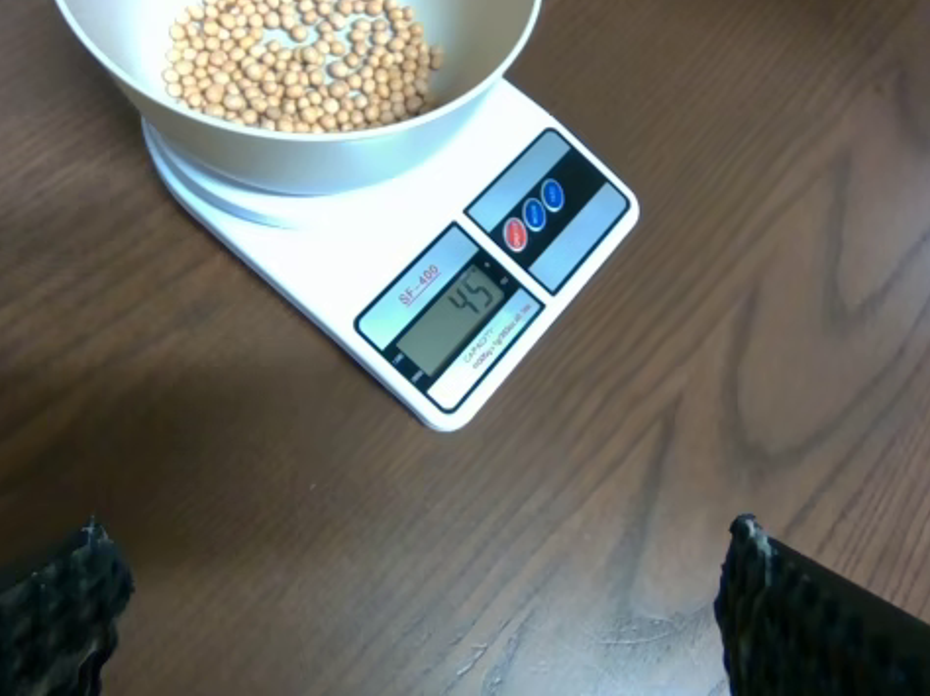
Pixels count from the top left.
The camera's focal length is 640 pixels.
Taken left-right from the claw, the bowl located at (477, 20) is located 0.020 metres right.
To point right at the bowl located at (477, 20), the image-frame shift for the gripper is up.
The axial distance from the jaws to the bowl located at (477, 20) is 0.217 metres.
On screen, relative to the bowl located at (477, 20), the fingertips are lower.
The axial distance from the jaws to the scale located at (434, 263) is 0.190 metres.
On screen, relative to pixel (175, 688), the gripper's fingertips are higher.
